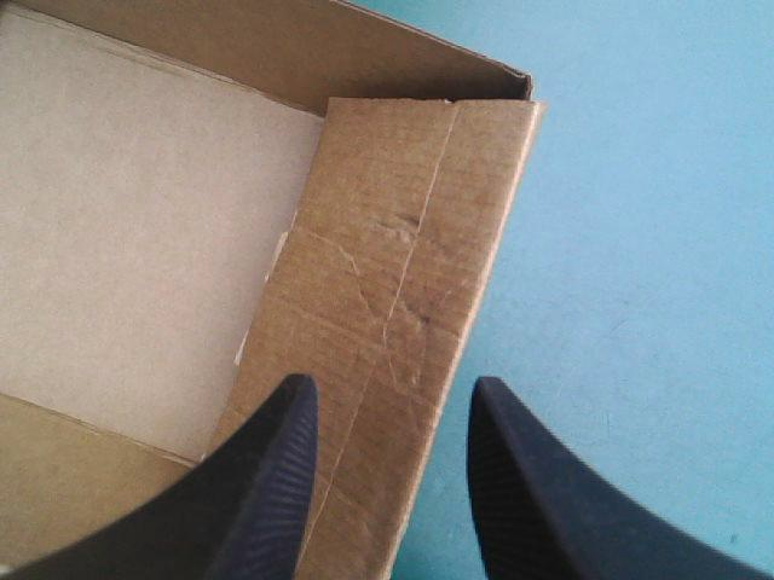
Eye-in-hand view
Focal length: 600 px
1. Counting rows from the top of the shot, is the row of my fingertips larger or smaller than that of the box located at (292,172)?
larger
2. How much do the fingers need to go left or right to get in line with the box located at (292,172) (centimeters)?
left: 4.6 centimeters
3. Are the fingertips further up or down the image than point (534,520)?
up
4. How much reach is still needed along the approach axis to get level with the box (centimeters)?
17.6 centimeters
